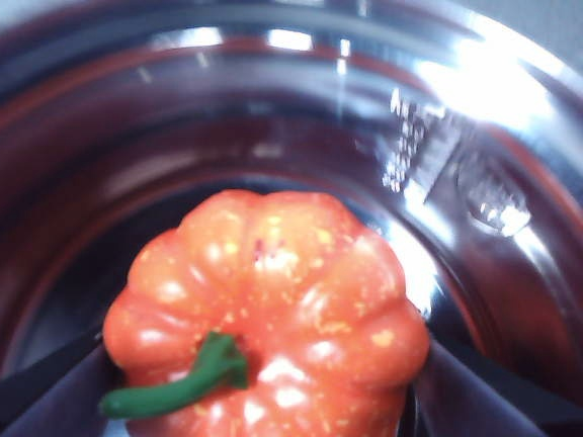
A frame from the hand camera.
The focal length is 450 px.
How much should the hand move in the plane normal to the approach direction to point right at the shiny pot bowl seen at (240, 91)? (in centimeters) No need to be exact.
1 to the left; 6 up
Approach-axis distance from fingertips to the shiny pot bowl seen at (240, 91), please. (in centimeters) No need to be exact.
5
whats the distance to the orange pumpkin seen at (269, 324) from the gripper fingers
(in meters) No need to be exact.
0.03
